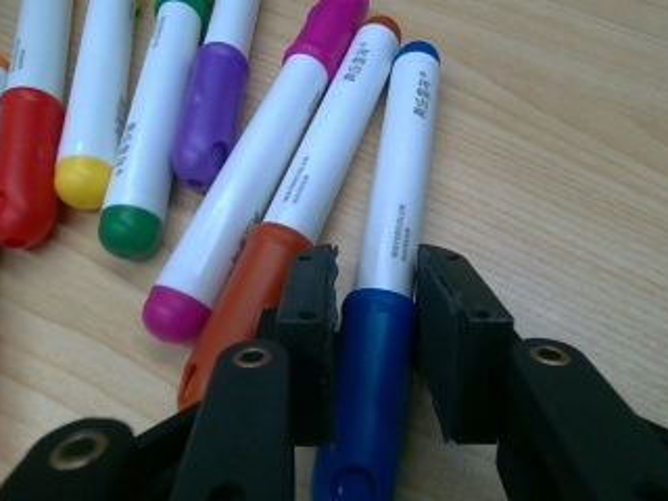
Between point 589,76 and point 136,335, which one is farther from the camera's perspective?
point 589,76

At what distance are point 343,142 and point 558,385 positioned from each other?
0.077 m

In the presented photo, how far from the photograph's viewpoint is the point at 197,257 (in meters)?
0.104

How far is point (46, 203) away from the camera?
113 millimetres

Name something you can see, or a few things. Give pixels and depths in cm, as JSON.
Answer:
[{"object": "blue-capped marker", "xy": [397, 178], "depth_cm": 10.3}, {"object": "orange-capped marker", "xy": [245, 282], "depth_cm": 9.0}]

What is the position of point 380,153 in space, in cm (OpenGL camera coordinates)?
(1.1, 2.4, -11.0)

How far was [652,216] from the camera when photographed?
0.412 feet

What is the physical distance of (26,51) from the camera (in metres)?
0.132

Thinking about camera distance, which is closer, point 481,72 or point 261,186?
point 261,186

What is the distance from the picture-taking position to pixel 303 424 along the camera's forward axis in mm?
74

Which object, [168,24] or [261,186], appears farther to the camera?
[168,24]

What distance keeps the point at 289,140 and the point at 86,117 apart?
54mm

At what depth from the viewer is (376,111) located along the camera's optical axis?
0.460 feet

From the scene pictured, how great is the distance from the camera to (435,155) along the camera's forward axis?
13.5 cm

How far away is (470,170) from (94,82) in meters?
0.110

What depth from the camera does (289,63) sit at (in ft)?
0.446

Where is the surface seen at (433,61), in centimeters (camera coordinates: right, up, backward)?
(2.9, 5.5, -13.1)
